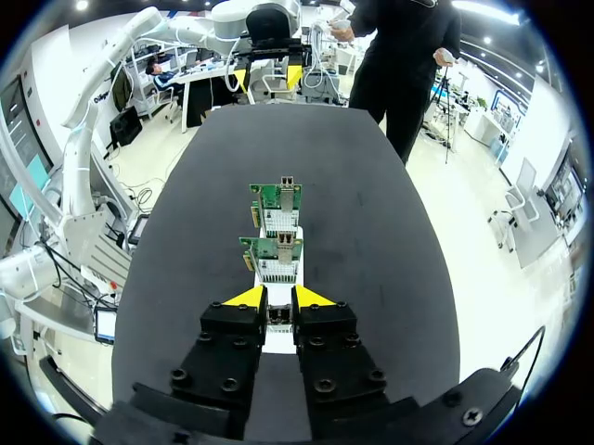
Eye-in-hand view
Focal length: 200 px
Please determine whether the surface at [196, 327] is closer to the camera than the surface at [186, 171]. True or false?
True.
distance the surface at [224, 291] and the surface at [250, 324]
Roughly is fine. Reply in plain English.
The vector from the surface at [224, 291] to the surface at [250, 324] has a length of 26 cm.
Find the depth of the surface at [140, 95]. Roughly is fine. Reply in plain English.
From the lens, the surface at [140, 95] is about 217 cm away.
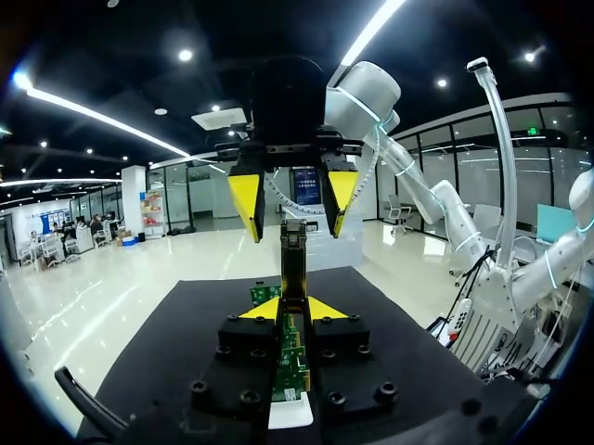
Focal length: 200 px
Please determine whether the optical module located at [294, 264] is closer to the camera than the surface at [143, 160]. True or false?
True.
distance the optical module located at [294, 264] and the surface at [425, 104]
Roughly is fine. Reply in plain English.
The vector from the optical module located at [294, 264] to the surface at [425, 104] has a length of 408 cm.
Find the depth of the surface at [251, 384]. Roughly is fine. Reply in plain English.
From the lens, the surface at [251, 384] is about 5 cm away.
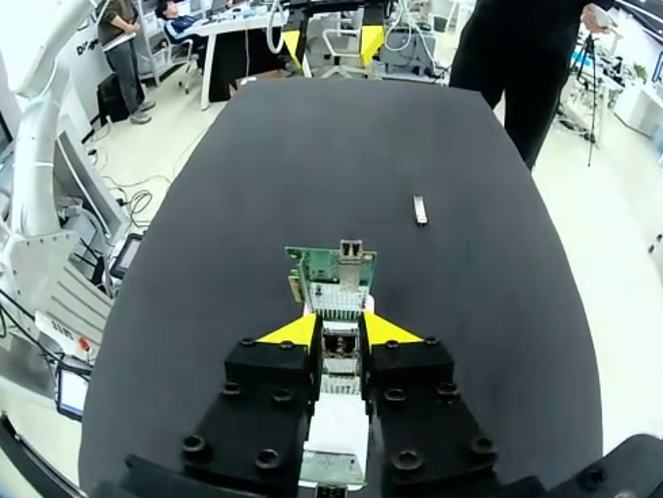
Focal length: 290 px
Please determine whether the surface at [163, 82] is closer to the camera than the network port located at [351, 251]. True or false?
False.
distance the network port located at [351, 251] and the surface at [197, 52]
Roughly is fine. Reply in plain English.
The vector from the network port located at [351, 251] to the surface at [197, 52] has a length of 274 cm.
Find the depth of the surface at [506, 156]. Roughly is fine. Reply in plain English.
From the lens, the surface at [506, 156] is about 46 cm away.
